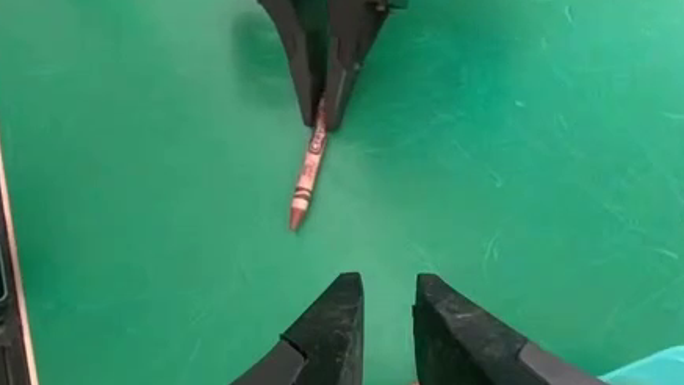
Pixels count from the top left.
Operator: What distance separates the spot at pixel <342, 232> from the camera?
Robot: About 0.267 m from the camera.
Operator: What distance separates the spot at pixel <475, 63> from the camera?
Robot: About 0.284 m from the camera.
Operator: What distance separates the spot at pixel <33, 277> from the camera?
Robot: About 0.299 m from the camera.
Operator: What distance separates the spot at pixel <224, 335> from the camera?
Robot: About 0.261 m from the camera.
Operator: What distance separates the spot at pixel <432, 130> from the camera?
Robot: About 0.275 m from the camera.
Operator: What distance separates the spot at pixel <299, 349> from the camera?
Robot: About 0.070 m from the camera.
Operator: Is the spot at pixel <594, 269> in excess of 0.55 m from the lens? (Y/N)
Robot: N.
